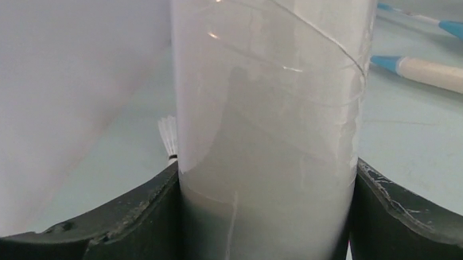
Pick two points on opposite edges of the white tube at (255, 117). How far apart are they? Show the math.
Real span ≈ 5.1 cm
Opposite edges: (177, 117), (359, 117)
Span in pixels = 359 − 177 = 182 px
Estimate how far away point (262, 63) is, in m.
0.079
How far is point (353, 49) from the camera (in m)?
0.087
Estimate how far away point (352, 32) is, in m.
0.085
